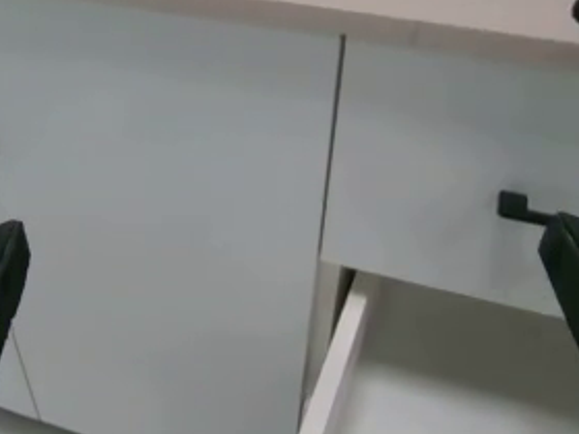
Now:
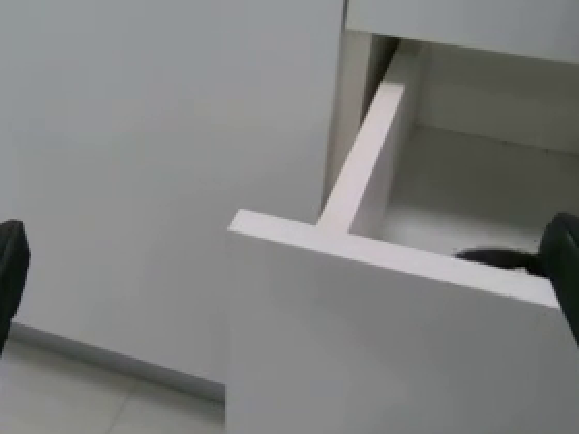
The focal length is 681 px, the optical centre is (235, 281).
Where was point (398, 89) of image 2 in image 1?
[362, 301]
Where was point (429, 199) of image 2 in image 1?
[392, 353]
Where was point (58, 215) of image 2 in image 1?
[88, 354]
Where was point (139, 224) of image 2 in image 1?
[156, 366]
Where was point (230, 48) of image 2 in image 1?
[232, 262]
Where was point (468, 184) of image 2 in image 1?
[425, 338]
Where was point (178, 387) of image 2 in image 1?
out of view
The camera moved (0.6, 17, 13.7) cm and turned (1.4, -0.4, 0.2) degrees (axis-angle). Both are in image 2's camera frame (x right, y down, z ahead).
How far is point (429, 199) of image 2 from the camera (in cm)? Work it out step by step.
In image 1: (392, 353)
Lens distortion: small
Without the rotation = (392, 353) rotated by (-1.4, 0.4, -0.2) degrees = (398, 369)
Disparity in y = 369 − 199 = 170 px
Pixels from centre = 369 − 281 = 88 px
Depth = (focal length × move down − pixels from centre × move ahead) / disparity = (681 × 17 − 88 × 13.7) / 170 = (11577 − 1205.6) / 170 = 10371.4 / 170 = 61.0 cm
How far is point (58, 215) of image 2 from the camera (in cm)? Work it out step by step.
In image 1: (88, 354)
Lens distortion: small
Without the rotation = (88, 354) rotated by (-1.4, 0.4, -0.2) degrees = (93, 371)
Disparity in y = 371 − 215 = 156 px
Pixels from centre = 371 − 281 = 90 px
Depth = (focal length × move down − pixels from centre × move ahead) / disparity = (681 × 17 − 90 × 13.7) / 156 = (11577 − 1233) / 156 = 10344 / 156 = 66.3 cm
